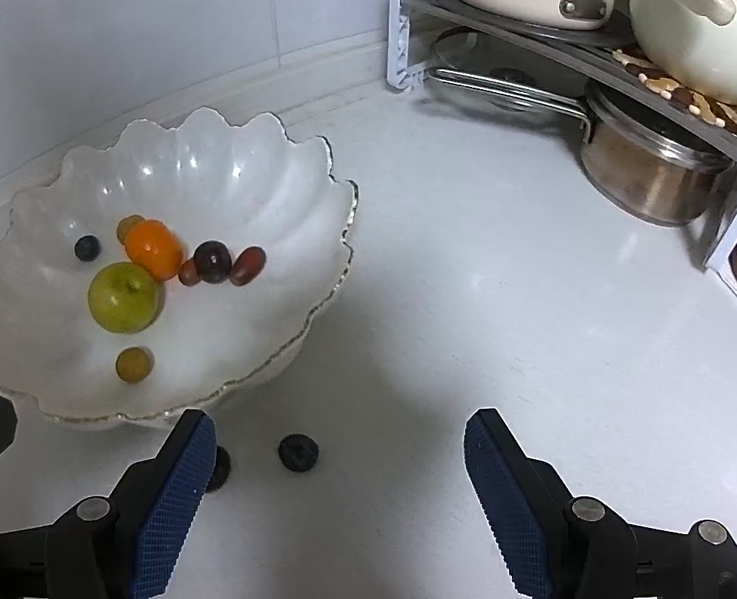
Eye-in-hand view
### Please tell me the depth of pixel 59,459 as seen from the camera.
24.0 centimeters

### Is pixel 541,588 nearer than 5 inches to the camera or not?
yes

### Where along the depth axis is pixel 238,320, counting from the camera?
30.3 centimeters

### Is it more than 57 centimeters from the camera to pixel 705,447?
no

